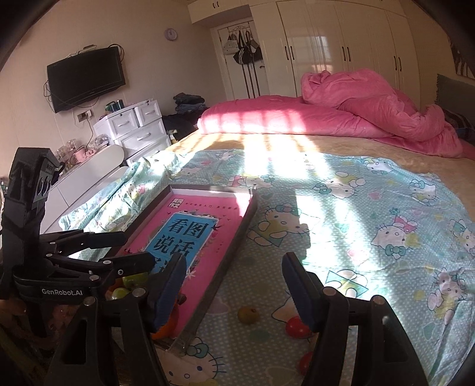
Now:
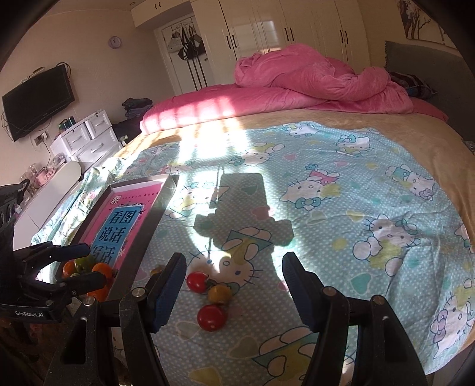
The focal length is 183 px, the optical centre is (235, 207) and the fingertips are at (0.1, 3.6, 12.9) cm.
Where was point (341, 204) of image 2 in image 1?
[420, 256]
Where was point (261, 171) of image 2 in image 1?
[349, 207]
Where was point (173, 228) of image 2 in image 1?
[262, 257]
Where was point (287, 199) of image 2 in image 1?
[378, 244]
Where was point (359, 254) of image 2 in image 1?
[430, 305]
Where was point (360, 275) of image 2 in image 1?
[429, 324]
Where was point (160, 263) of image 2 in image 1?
[247, 299]
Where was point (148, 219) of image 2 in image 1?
[233, 242]
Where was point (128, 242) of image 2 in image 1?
[200, 263]
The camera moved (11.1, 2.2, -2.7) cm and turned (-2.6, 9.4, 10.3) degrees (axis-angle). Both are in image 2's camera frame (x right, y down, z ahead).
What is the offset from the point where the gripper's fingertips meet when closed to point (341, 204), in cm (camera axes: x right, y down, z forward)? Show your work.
Same point in image 1: (420, 256)
Lens distortion: too large to triangulate
Depth ≈ 24.1 cm
Right of the camera ≈ 15.9 cm
Down from the camera ≈ -0.5 cm
From the fingertips = (right, down, depth) - fingertips = (15.9, -0.5, 24.1) - (0.1, 3.6, 12.9) = (15.8, -4.1, 11.2) cm
Between the fingers? no
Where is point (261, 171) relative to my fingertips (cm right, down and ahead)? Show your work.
Same point in image 1: (349, 207)
Lens distortion: too large to triangulate
Depth ≈ 35.5 cm
Right of the camera ≈ 5.1 cm
Down from the camera ≈ -7.2 cm
From the fingertips = (right, down, depth) - fingertips = (5.1, -7.2, 35.5) - (0.1, 3.6, 12.9) = (5.0, -10.8, 22.6) cm
Between the fingers? no
